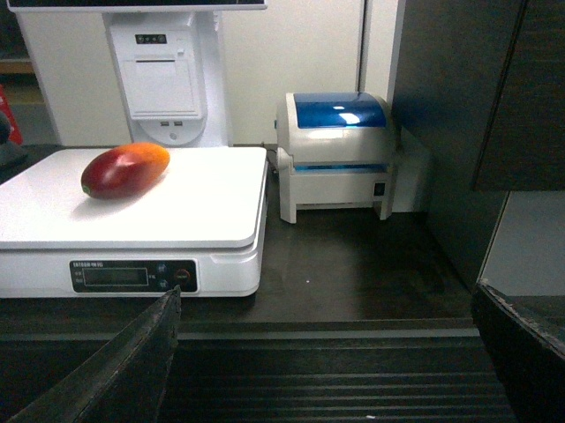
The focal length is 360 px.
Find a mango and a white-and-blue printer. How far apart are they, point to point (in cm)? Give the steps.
Mango: pixel (126, 169), depth ≈ 40.8 cm
White-and-blue printer: pixel (336, 137), depth ≈ 48.9 cm
Difference in the image plane ≈ 25.9 cm
Depth difference = 48.9 - 40.8 = 8.1 cm
Distance = √(difference in the image plane² + depth difference²) = √(25.9² + 8.1²) = 27.1 cm
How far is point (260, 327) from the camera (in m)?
0.381
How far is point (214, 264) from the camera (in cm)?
36.5
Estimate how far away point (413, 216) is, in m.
0.567
